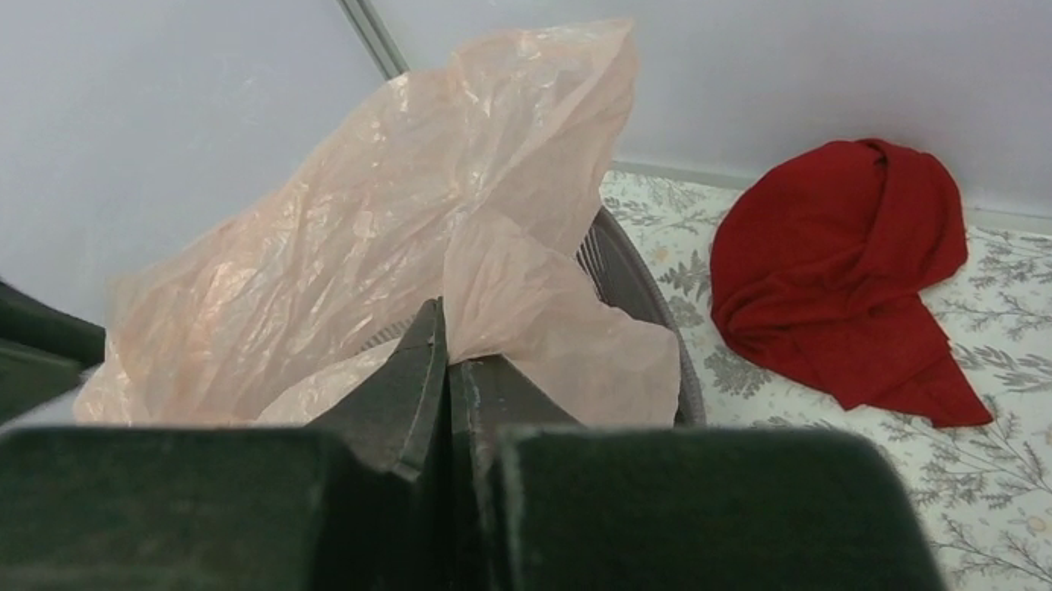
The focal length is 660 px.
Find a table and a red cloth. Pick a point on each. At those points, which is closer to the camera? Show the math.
Table: at (1020, 468), depth ≈ 45.5 cm
Red cloth: at (850, 263), depth ≈ 56.2 cm
Depths: 45.5 < 56.2
Closer to the camera: table
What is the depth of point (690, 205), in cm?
74.3
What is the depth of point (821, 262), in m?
0.569
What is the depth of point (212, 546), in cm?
3.0
